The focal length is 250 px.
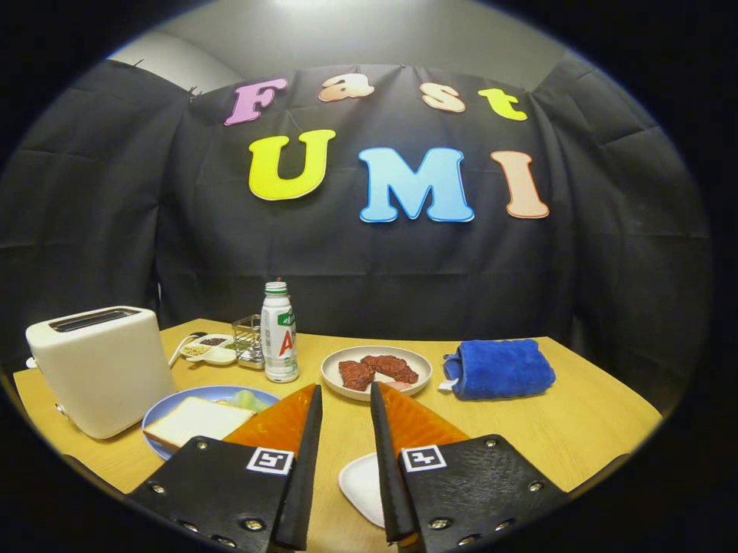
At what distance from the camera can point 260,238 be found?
73.0 cm

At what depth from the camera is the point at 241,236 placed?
726 millimetres

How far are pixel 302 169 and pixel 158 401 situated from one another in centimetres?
81.2

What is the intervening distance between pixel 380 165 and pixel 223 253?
613 mm

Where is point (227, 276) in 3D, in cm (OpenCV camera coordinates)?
(-47.0, 0.0, 73.4)

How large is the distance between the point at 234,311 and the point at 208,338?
21.6 cm

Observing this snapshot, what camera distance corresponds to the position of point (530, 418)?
0.26 meters

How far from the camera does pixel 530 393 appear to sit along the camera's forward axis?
0.31 metres

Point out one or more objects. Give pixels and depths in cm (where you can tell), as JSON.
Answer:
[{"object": "leafy greens", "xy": [248, 399], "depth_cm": 27.9}, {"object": "wooden tabletop", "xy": [586, 418]}]

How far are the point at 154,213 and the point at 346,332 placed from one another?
941 millimetres

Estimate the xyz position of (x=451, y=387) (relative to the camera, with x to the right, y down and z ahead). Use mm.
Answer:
(149, 221, 376)

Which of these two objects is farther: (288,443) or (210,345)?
(210,345)

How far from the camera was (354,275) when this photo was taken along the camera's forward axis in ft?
2.41

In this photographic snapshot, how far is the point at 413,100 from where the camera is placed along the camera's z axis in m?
0.69

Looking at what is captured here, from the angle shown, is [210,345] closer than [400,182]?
Yes

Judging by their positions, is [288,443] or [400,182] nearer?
[288,443]

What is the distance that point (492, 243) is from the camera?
683 millimetres

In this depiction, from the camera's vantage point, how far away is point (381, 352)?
0.53m
